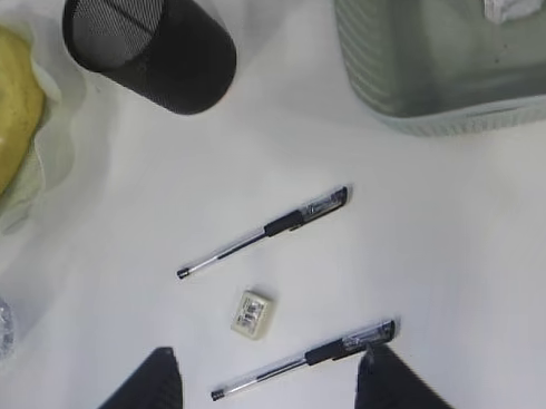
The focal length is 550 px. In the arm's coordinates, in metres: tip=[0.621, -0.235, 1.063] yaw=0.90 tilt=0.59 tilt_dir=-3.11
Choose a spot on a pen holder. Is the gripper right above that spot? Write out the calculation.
Pen holder: at (152, 50)
Where the gripper would land: (416, 286)
Error right in the image ≈ -0.150 m
Error up in the image ≈ 0.153 m
Image right, in the arm's axes = (cos(yaw), sin(yaw)) = (cos(0.90), sin(0.90)) = (0.622, 0.783)
Image up, in the arm's axes = (-sin(yaw), cos(yaw)) = (-0.783, 0.622)
Move = error right · image right + error up · image up = -0.150 · (0.622, 0.783) + 0.153 · (-0.783, 0.622) = (-0.213, -0.022) m
Goal = tip + move = (0.621, -0.235) + (-0.213, -0.022) = (0.408, -0.257) m
Length of the move = √((-0.213)² + (-0.022)²) = 0.214 m
Lined up (within 0.02 m)? 0.214 ≥ 0.02, so no
